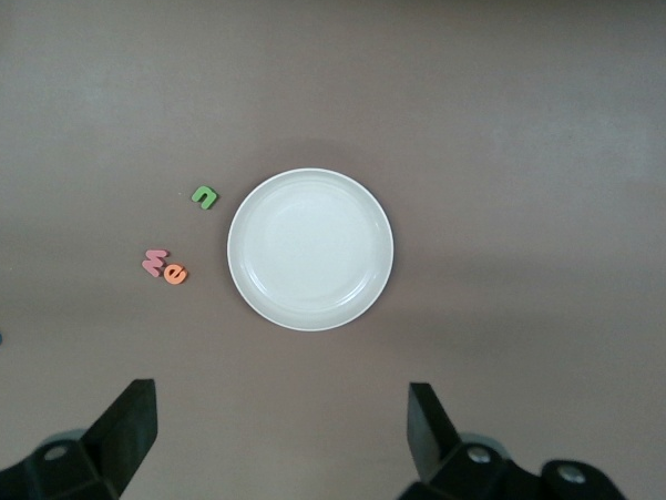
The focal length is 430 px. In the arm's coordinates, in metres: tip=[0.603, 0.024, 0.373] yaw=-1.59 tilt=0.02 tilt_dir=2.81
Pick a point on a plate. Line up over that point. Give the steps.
Plate: pixel (309, 240)
Spot straight below the gripper: (303, 244)
Gap right in the image ≈ 0.007 m
Gap up in the image ≈ 0.005 m
Image right, in the arm's axes = (cos(yaw), sin(yaw)) = (cos(-1.59), sin(-1.59)) = (-0.019, -1.000)
Image up, in the arm's axes = (-sin(yaw), cos(yaw)) = (1.000, -0.019)
Move = gap right * image right + gap up * image up = 0.007 * (-0.019, -1.000) + 0.005 * (1.000, -0.019) = (0.005, -0.007) m
Goal = tip + move = (0.603, 0.024) + (0.005, -0.007) = (0.608, 0.017) m
Distance to move = sqrt(0.005^2 + (-0.007)^2) = 0.009 m
Already lined up (within 0.02 m)? 0.009 < 0.02, so yes
